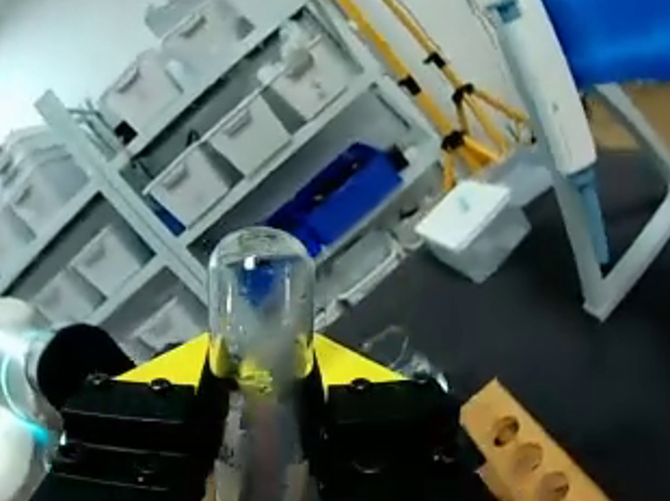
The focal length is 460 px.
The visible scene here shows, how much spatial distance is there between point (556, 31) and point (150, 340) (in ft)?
6.53

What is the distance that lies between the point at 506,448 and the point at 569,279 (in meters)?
0.24

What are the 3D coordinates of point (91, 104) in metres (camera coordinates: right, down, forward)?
(-1.254, -0.734, 2.033)

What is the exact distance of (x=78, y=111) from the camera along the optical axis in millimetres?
1839

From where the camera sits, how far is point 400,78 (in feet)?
5.45

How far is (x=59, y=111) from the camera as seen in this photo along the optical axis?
5.097 ft

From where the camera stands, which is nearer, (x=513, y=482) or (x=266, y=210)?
(x=513, y=482)

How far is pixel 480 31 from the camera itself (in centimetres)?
227.4

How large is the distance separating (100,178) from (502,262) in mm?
1629

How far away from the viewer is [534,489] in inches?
8.11

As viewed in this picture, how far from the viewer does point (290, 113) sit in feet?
5.70

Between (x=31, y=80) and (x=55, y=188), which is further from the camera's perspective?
(x=31, y=80)

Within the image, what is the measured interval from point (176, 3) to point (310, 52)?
945 millimetres

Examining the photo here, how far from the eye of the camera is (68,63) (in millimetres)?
1967

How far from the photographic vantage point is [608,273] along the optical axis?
0.39 meters

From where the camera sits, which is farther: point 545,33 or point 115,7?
point 115,7

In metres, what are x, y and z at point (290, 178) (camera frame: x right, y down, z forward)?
(-0.228, -0.374, 2.328)

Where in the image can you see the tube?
(260, 471)
